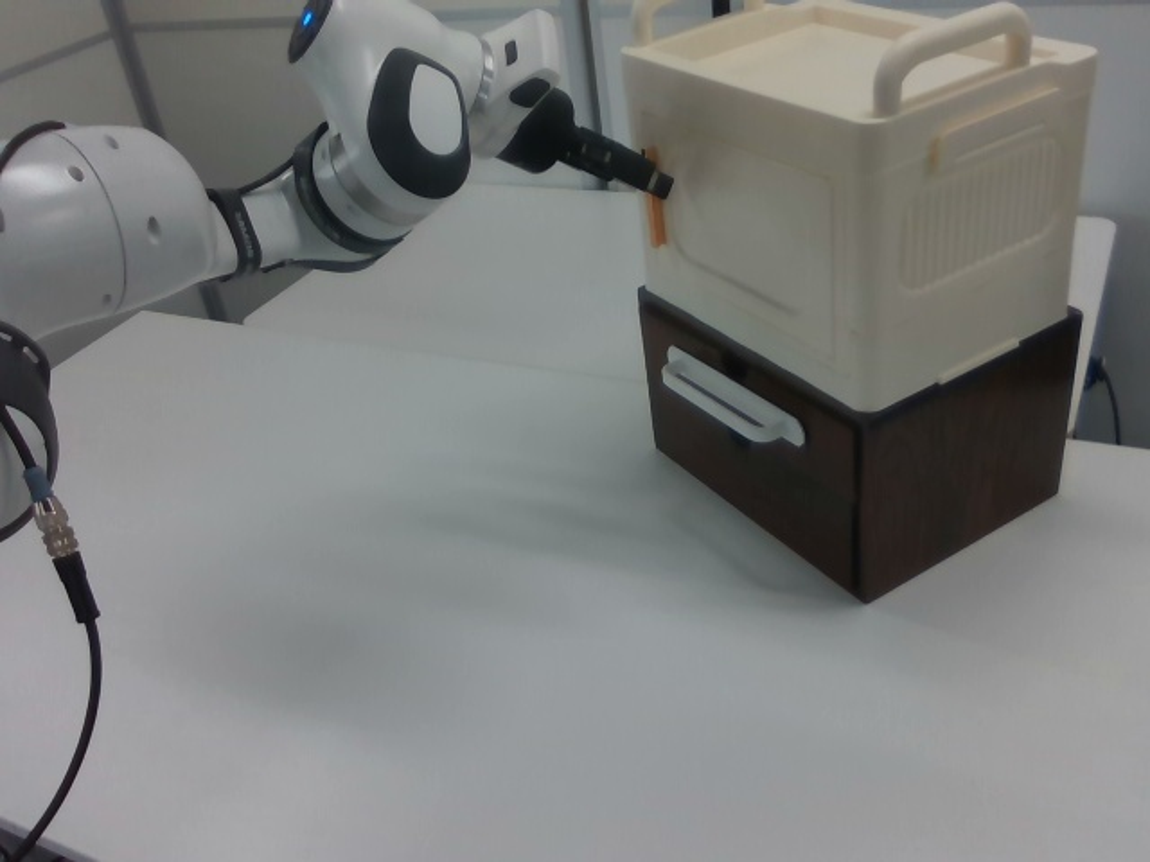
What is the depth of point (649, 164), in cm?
95.1
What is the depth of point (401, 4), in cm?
82.5
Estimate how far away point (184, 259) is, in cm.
64.9
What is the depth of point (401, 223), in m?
0.83
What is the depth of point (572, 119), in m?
0.93
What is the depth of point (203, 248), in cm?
66.2
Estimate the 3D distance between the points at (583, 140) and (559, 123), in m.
0.03
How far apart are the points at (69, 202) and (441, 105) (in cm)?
29.6
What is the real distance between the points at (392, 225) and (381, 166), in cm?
6.2
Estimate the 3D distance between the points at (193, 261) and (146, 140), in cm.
7.3
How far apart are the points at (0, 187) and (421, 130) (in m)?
0.30
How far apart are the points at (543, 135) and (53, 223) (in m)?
0.44
